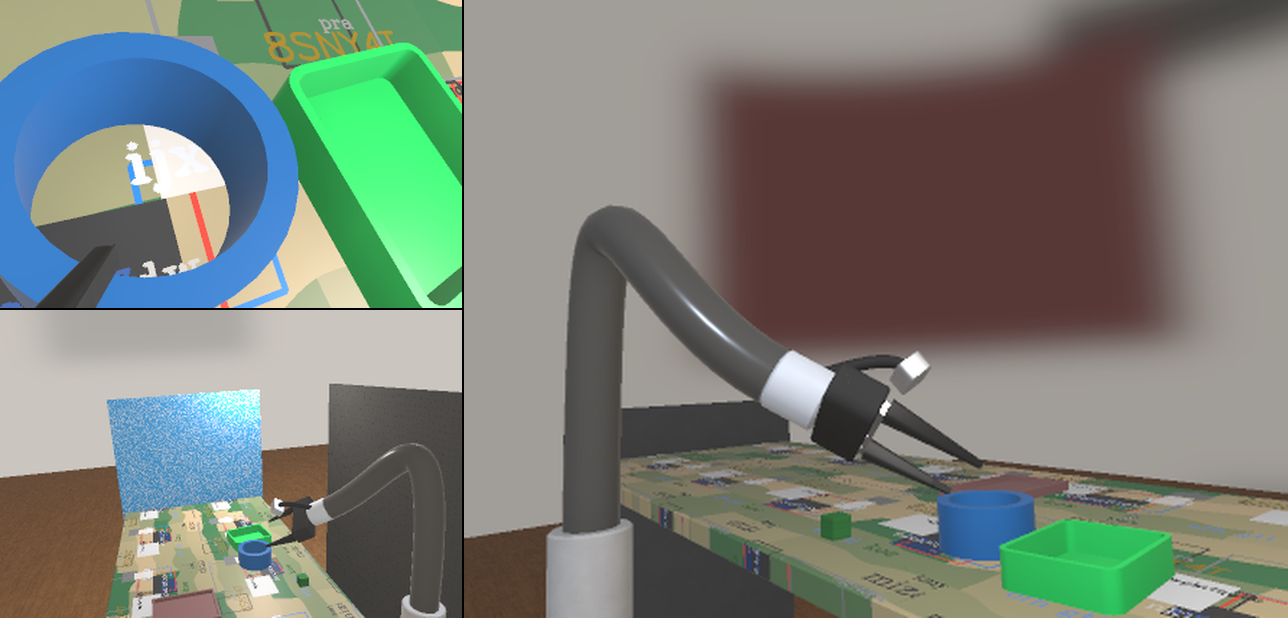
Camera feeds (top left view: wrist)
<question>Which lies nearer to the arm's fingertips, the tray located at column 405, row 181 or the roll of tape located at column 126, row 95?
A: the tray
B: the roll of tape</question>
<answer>B</answer>
